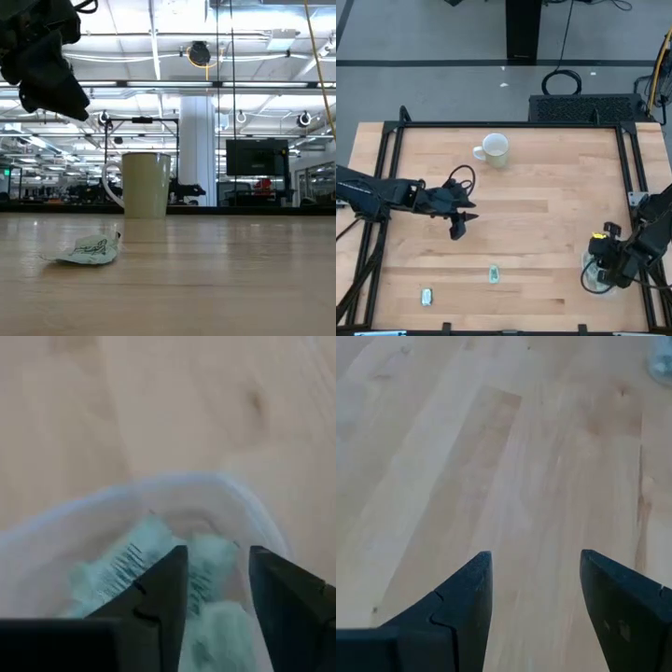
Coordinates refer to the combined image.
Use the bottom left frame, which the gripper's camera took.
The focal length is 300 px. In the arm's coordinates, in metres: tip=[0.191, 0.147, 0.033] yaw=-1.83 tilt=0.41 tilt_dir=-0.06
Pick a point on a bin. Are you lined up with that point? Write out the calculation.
Bin: pixel (29, 551)
Where the gripper would land: (216, 550)
Error right in the image ≈ -0.097 m
Error up in the image ≈ -0.004 m
Image right, in the arm's axes = (cos(yaw), sin(yaw)) = (cos(-1.83), sin(-1.83)) = (-0.256, -0.967)
Image up, in the arm's axes = (-sin(yaw), cos(yaw)) = (0.967, -0.256)
Move = error right × image right + error up × image up = -0.097 × (-0.256, -0.967) + (-0.004) × (0.967, -0.256) = (0.021, 0.095) m
New position = tip + move = (0.191, 0.147) + (0.021, 0.095) = (0.212, 0.242) m
Length of the move = √(0.021² + 0.095²) = 0.097 m
Lined up (within 0.02 m)? 0.097 ≥ 0.02, so no
